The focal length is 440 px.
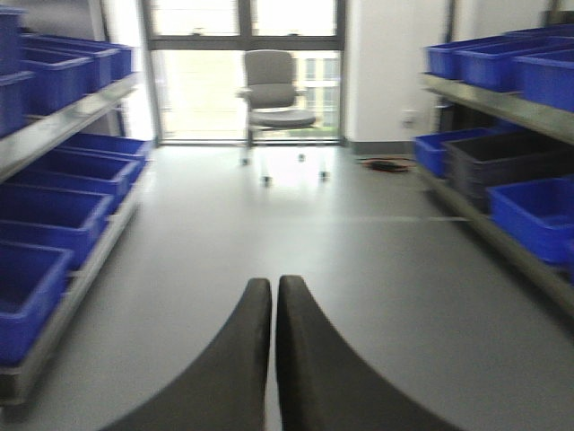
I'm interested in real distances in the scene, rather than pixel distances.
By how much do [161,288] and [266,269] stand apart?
463 millimetres

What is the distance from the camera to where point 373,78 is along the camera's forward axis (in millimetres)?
3520

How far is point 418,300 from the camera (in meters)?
1.77

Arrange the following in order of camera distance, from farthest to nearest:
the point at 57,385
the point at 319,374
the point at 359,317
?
the point at 359,317 > the point at 57,385 > the point at 319,374

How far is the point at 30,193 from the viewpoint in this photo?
1800 millimetres

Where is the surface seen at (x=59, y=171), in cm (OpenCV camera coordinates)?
(-108.7, -11.9, 223.6)

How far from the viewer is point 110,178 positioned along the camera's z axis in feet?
7.44

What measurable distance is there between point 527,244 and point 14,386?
67.56 inches

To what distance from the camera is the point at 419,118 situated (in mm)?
3624

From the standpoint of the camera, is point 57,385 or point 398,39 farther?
point 398,39

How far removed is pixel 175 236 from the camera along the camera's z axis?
7.663ft

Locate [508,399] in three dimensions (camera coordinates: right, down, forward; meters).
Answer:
(0.676, 0.591, 1.294)

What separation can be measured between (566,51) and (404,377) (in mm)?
1337

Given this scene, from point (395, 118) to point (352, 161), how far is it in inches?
20.30

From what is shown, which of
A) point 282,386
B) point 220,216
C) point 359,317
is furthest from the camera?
point 220,216

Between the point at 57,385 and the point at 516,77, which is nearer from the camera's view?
the point at 57,385

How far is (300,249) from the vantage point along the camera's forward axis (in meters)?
2.19

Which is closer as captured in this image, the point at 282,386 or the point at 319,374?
the point at 319,374

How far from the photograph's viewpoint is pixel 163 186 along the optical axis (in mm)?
3053

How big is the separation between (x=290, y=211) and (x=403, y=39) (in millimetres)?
1740

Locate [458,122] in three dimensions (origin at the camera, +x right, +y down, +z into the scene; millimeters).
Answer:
(1137, -456, 2775)

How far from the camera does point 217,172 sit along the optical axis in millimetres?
3325

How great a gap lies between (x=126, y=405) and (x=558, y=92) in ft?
5.42
